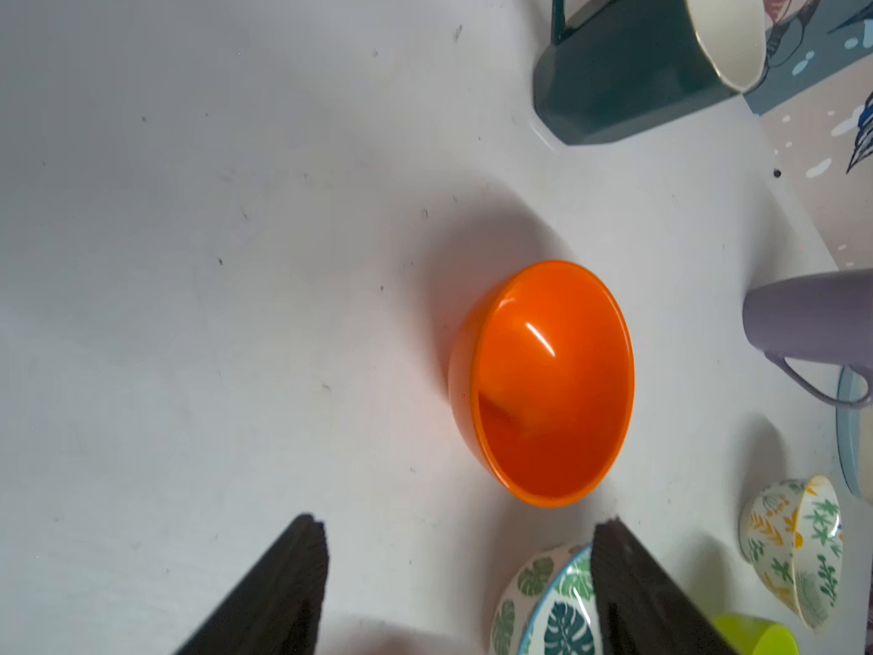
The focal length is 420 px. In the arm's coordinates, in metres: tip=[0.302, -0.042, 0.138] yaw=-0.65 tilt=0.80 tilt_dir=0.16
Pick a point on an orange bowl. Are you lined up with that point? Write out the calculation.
Orange bowl: at (543, 353)
Spot straight below the gripper: (309, 432)
Error right in the image: about 0.130 m
Error up in the image: about 0.031 m
Image right, in the arm's axes = (cos(yaw), sin(yaw)) = (cos(-0.65), sin(-0.65)) = (0.796, -0.605)
Image up, in the arm's axes = (-sin(yaw), cos(yaw)) = (0.605, 0.796)
Move = error right * image right + error up * image up = 0.130 * (0.796, -0.605) + 0.031 * (0.605, 0.796) = (0.122, -0.054) m
New position = tip + move = (0.302, -0.042) + (0.122, -0.054) = (0.424, -0.096) m
Length of the move = sqrt(0.122^2 + (-0.054)^2) = 0.133 m
Lined up (within 0.02 m)? 0.133 >= 0.02, so no
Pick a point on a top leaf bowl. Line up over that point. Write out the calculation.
Top leaf bowl: at (543, 647)
Spot straight below the gripper: (309, 432)
Error right in the image: about 0.133 m
Error up in the image: about -0.131 m
Image right, in the arm's axes = (cos(yaw), sin(yaw)) = (cos(-0.65), sin(-0.65)) = (0.796, -0.605)
Image up, in the arm's axes = (-sin(yaw), cos(yaw)) = (0.605, 0.796)
Move = error right * image right + error up * image up = 0.133 * (0.796, -0.605) + (-0.131) * (0.605, 0.796) = (0.027, -0.185) m
New position = tip + move = (0.302, -0.042) + (0.027, -0.185) = (0.329, -0.227) m
Length of the move = sqrt(0.027^2 + (-0.185)^2) = 0.187 m
Already lined up (within 0.02 m)? 0.187 >= 0.02, so no
